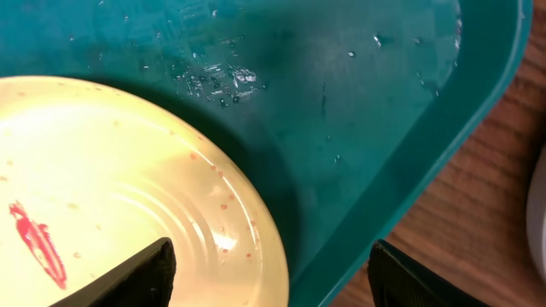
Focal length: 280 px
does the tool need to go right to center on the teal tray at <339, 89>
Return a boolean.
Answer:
True
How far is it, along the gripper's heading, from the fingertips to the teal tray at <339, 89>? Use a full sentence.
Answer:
Only counting the approach direction, the teal tray at <339, 89> is forward of the fingertip plane by 1.9 in.
